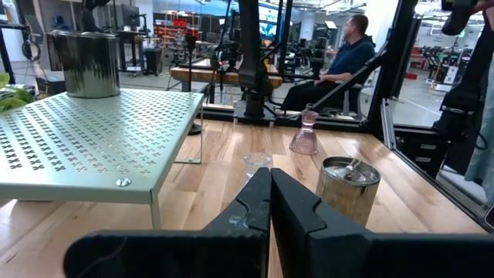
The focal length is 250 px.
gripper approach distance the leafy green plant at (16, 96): 24.2cm
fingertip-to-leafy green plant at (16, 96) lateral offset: left: 32.9cm
